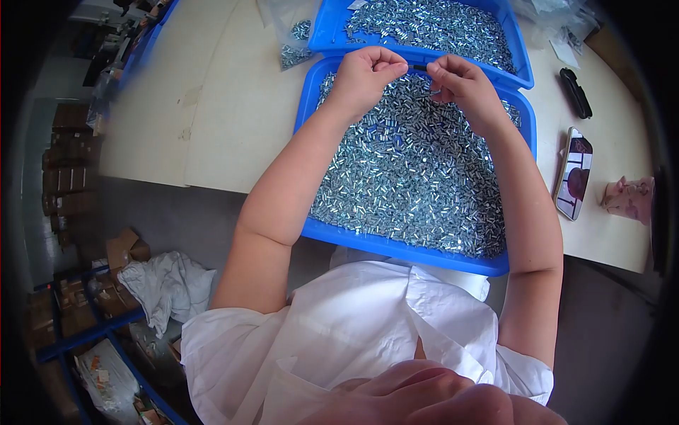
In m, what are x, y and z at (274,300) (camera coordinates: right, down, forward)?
(-0.065, 0.085, 0.219)

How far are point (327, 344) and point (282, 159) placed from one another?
0.216 meters

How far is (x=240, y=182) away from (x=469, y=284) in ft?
1.685

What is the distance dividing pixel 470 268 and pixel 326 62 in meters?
0.398

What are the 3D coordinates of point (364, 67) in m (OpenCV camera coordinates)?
(0.034, -0.176, 0.202)

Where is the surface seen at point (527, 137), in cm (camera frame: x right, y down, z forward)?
(30.0, -13.1, 22.1)

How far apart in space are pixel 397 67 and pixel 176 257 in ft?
6.483

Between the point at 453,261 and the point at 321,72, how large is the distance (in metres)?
0.360

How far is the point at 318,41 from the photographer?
295mm

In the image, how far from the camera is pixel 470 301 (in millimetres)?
229

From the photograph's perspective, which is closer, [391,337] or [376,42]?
[391,337]

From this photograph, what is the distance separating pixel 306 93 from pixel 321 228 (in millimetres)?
220

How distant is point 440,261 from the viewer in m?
0.290

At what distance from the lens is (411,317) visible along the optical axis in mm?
205

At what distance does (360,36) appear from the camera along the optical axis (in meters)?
0.290

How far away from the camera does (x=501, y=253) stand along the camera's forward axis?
0.268 meters

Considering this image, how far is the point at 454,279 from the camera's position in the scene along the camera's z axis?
373mm

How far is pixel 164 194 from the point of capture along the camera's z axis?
59.98 inches

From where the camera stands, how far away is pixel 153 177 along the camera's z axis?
1.668 ft

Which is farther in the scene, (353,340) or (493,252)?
(493,252)
